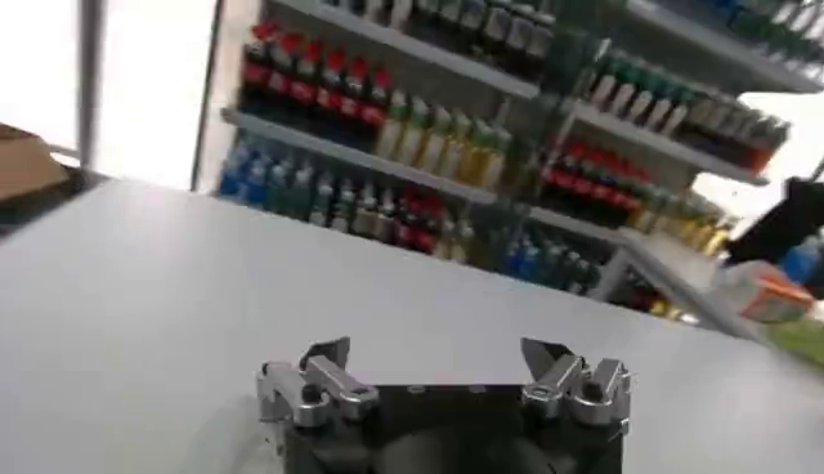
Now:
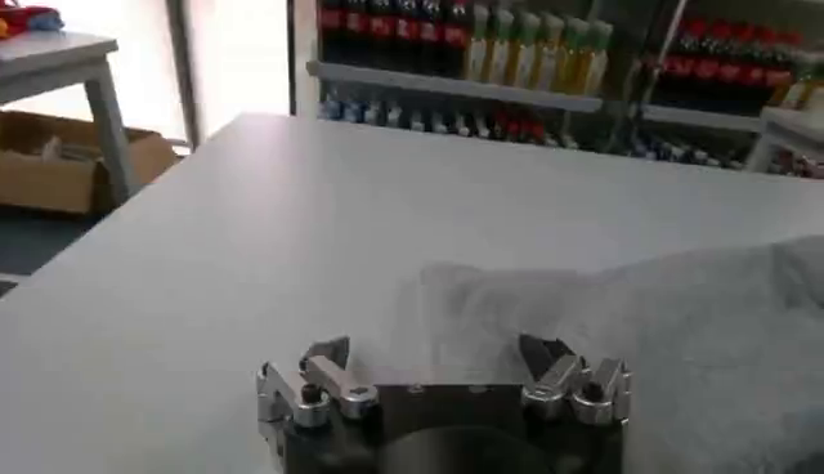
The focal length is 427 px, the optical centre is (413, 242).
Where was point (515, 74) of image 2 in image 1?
[423, 159]
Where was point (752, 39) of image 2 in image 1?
[618, 169]
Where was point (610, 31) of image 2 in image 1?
[509, 139]
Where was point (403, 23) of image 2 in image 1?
[324, 93]
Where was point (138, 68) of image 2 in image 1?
[29, 65]
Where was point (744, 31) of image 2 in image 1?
[613, 161]
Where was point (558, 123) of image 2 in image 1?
[459, 207]
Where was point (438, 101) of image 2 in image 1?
[350, 167]
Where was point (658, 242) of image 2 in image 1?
[484, 372]
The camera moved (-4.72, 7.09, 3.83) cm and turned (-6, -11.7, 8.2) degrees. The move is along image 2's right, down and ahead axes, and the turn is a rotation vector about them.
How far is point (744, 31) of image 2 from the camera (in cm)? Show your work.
In image 1: (613, 161)
Lens distortion: small
Corrected for the turn = (613, 161) rotated by (6, 11.7, -8.2) degrees = (721, 60)
Shift in y = 60 - 31 = 29 px
Pixels from centre = 60 - 242 = -182 px
Depth = (focal length * move down - pixels from centre * move ahead) / shift = (427 * 7.09 - (-182) * 3.83) / 29 = (3027.43 - (-697.06)) / 29 = 3724.49 / 29 = 128.4 cm
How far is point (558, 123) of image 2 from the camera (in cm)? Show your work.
In image 1: (459, 207)
Lens distortion: small
Corrected for the turn = (459, 207) rotated by (6, 11.7, -8.2) degrees = (542, 146)
Shift in y = 146 - 123 = 23 px
Pixels from centre = 146 - 242 = -96 px
Depth = (focal length * move down - pixels from centre * move ahead) / shift = (427 * 7.09 - (-96) * 3.83) / 23 = (3027.43 - (-367.68)) / 23 = 3395.11 / 23 = 147.6 cm
